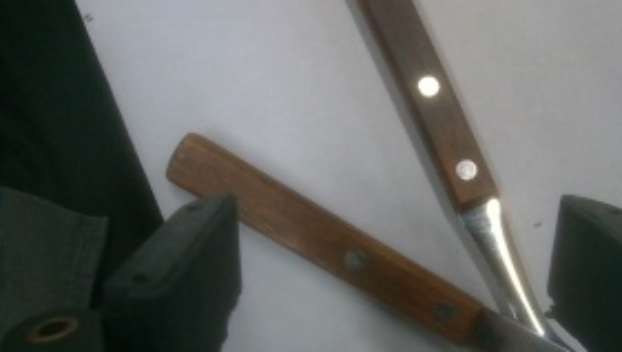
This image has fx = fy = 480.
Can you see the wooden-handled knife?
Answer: yes
